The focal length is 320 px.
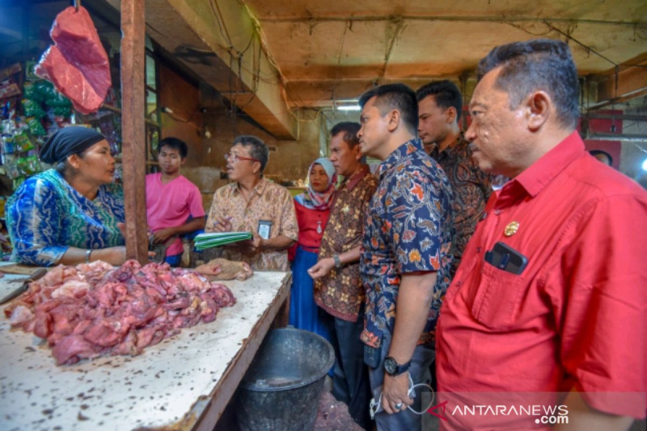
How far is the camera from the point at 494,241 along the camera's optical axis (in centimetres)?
103

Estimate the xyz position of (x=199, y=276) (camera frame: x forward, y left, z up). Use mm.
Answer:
(1662, 635, -314)

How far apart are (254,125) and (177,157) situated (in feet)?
16.6

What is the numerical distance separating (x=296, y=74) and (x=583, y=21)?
4905mm

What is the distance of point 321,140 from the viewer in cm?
969

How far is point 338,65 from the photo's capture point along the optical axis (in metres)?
6.52

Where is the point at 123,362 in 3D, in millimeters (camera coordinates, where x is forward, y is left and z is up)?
(1089, 673, -494)

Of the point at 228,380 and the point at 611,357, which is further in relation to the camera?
the point at 228,380

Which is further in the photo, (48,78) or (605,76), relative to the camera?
(605,76)

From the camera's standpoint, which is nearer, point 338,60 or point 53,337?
point 53,337

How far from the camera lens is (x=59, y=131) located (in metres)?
2.23

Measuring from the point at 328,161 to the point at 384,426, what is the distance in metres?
2.51

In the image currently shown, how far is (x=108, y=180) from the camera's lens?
7.72 ft

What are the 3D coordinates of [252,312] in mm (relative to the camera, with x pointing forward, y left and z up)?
(1515, 332, -453)

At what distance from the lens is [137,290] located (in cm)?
142

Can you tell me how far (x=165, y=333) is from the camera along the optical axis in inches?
50.4

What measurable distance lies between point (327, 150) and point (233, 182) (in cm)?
722

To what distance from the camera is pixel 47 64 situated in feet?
5.23

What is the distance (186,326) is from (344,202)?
60.1 inches

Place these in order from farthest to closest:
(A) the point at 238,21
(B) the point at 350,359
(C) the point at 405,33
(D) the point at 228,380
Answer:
(C) the point at 405,33
(A) the point at 238,21
(B) the point at 350,359
(D) the point at 228,380

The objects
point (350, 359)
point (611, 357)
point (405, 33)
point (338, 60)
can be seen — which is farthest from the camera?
point (338, 60)

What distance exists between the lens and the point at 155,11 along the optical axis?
288cm

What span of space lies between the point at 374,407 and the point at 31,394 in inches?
53.9
